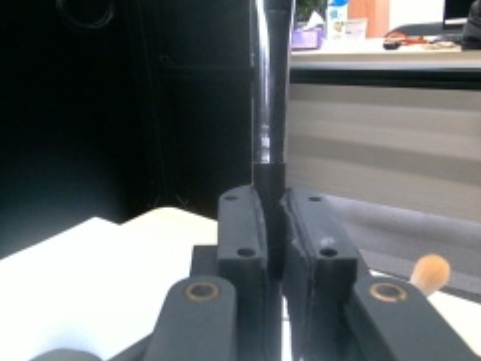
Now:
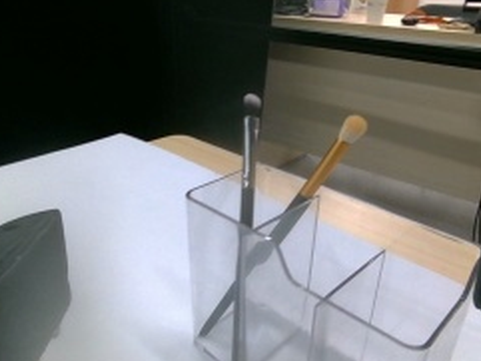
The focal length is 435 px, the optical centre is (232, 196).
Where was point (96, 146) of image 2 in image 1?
[66, 240]
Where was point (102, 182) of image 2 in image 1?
[72, 294]
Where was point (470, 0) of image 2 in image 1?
[448, 17]
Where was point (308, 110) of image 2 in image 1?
[298, 146]
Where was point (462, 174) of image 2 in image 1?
[470, 196]
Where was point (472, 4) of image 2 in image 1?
[451, 21]
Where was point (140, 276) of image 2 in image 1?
out of view
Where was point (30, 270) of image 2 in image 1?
on the gripper
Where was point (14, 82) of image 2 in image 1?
out of view
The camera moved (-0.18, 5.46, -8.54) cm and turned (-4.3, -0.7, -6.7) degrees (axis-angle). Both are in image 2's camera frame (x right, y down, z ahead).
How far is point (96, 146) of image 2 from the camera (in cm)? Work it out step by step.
Same point in image 1: (66, 240)
Lens distortion: small
Corrected for the turn = (66, 240) rotated by (4.3, 0.7, 6.7) degrees = (70, 188)
Parallax in y = 188 - 146 = 42 px
Pixels from centre = 188 - 196 = -8 px
Depth = (focal length · move down - pixels from centre · move ahead) / parallax = (435 · 5.46 - (-8) · (-8.54)) / 42 = (2375.1 - 68.32) / 42 = 2306.78 / 42 = 54.9 cm
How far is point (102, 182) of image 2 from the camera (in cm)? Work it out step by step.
Same point in image 1: (72, 294)
Lens distortion: small
Corrected for the turn = (72, 294) rotated by (4.3, 0.7, 6.7) degrees = (72, 241)
Parallax in y = 241 - 182 = 59 px
Pixels from centre = 241 - 196 = 45 px
Depth = (focal length · move down - pixels from centre · move ahead) / parallax = (435 · 5.46 - 45 · (-8.54)) / 59 = (2375.1 - (-384.3)) / 59 = 2759.4 / 59 = 46.8 cm
